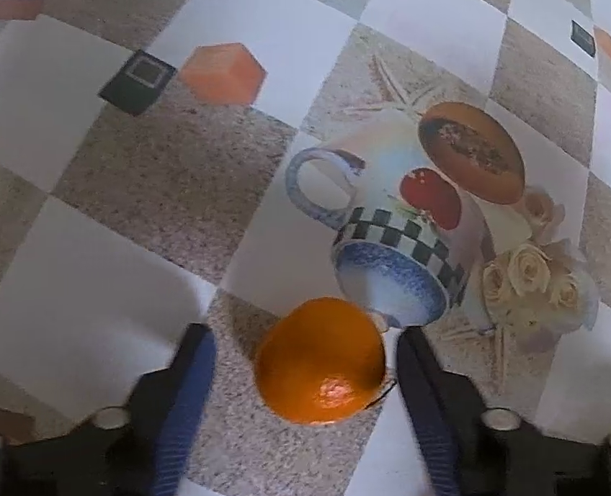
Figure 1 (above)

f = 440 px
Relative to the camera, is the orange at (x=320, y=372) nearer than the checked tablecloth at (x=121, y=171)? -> yes
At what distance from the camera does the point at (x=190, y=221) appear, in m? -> 0.141 meters
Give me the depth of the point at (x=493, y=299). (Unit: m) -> 0.159 meters
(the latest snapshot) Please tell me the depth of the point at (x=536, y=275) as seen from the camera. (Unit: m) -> 0.165 meters
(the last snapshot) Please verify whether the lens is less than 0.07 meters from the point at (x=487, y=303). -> no
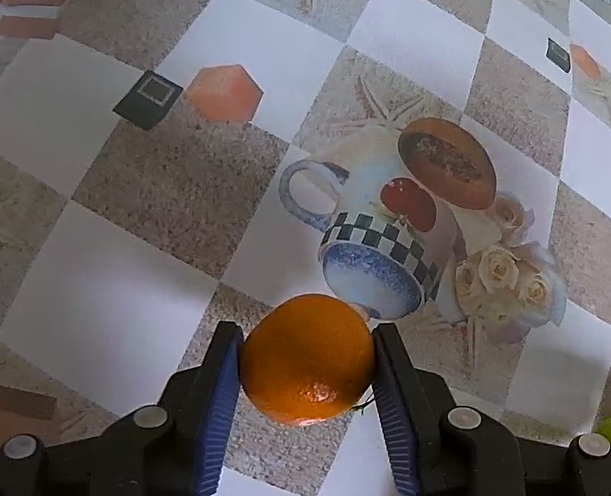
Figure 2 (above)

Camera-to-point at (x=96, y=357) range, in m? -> 0.143 meters
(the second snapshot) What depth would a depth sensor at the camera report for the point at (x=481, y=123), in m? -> 0.204 meters
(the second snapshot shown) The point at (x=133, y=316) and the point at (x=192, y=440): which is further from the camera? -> the point at (x=133, y=316)
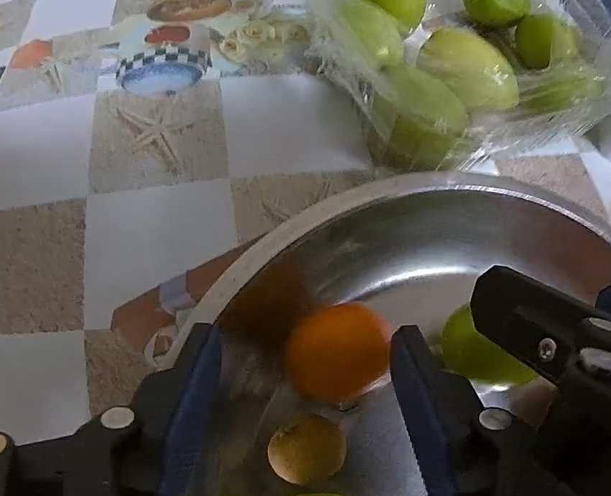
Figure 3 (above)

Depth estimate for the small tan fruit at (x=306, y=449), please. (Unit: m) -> 0.133 meters
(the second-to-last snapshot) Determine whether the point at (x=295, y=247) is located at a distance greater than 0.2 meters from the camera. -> no
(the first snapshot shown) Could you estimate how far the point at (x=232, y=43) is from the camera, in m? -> 0.157 meters
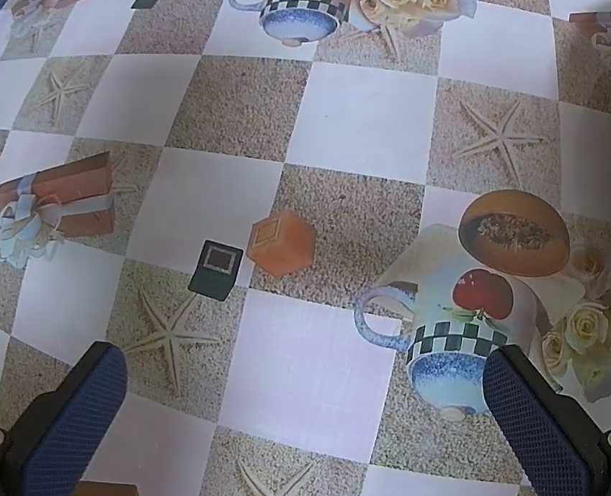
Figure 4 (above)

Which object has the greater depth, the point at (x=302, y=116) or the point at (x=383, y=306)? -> the point at (x=302, y=116)
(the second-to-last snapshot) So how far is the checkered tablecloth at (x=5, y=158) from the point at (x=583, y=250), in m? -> 0.283 meters
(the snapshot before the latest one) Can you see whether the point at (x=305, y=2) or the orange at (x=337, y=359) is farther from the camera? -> the point at (x=305, y=2)
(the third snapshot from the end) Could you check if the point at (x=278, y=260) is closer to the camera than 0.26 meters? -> yes
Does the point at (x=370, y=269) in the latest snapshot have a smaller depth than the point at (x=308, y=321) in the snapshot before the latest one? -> no
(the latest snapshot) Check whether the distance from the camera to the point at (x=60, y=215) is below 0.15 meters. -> no
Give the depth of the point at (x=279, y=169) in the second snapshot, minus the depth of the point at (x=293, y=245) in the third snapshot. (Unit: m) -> 0.025 meters
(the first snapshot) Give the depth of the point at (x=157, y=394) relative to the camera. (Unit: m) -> 0.085 meters
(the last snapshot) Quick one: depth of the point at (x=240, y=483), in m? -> 0.172 meters
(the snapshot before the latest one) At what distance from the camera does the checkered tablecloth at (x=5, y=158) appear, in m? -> 0.186 meters
